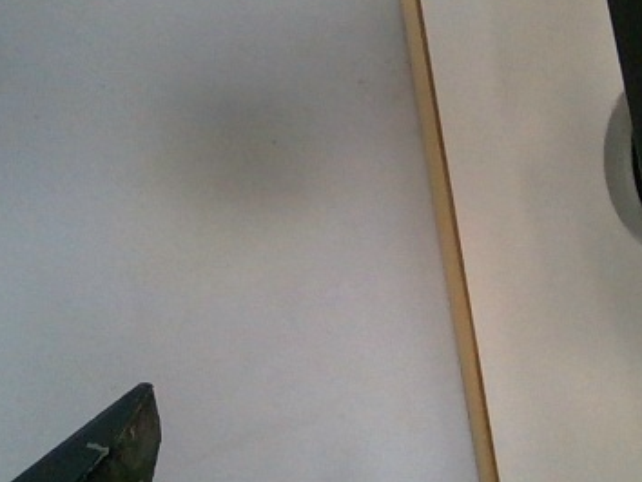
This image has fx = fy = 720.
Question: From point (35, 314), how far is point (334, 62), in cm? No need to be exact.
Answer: 13

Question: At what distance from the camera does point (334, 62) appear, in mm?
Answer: 251

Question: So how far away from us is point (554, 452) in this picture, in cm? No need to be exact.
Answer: 19

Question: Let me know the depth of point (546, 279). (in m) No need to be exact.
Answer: 0.19

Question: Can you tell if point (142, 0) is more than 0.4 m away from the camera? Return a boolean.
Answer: False

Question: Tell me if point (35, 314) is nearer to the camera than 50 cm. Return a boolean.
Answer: True

